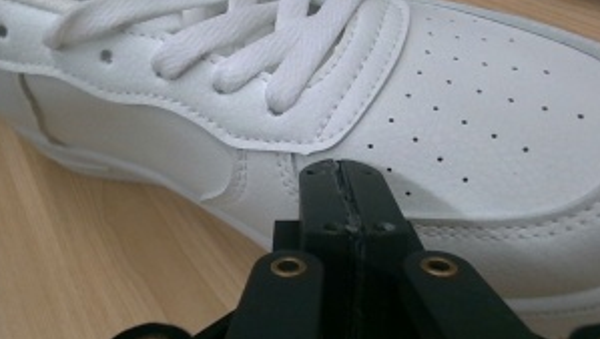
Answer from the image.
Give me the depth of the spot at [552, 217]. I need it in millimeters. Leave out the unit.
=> 90
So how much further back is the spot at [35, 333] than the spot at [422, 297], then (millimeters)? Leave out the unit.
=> 121
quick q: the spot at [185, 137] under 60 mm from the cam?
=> no
